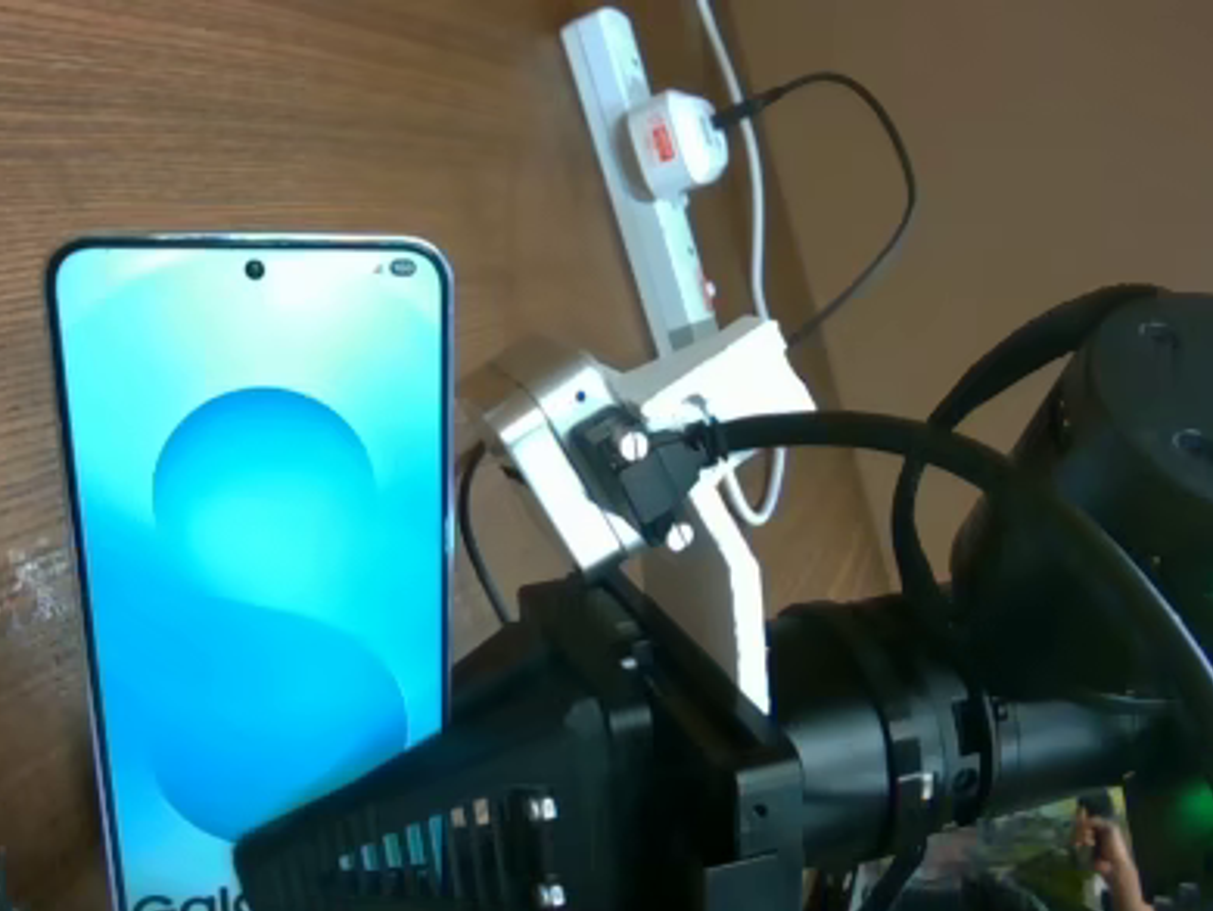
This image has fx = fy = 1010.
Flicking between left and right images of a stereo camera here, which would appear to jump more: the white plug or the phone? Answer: the phone
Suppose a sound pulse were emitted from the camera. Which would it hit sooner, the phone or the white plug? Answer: the phone
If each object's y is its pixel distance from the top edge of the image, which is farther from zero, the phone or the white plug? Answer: the phone
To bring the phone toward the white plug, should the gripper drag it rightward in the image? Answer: yes
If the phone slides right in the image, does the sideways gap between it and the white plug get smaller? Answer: yes
